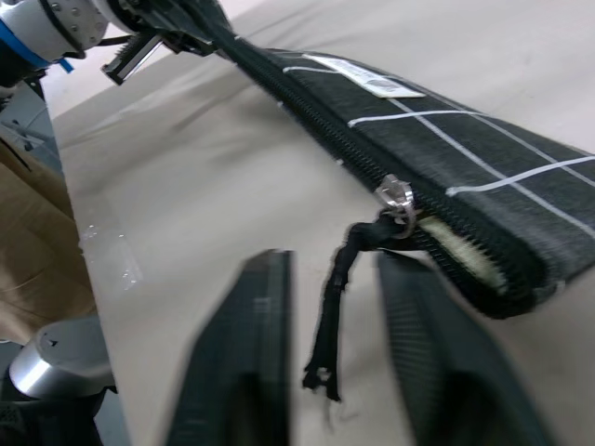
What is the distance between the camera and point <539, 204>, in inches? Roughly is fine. Close to 4 in.
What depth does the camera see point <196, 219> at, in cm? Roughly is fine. About 22 cm from the camera.
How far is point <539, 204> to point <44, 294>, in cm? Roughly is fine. Around 70 cm, point to point.
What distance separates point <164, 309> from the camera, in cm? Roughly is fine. 19 cm, roughly.
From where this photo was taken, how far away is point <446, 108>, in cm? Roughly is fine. 15 cm or so.
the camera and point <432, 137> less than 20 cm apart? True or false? True.
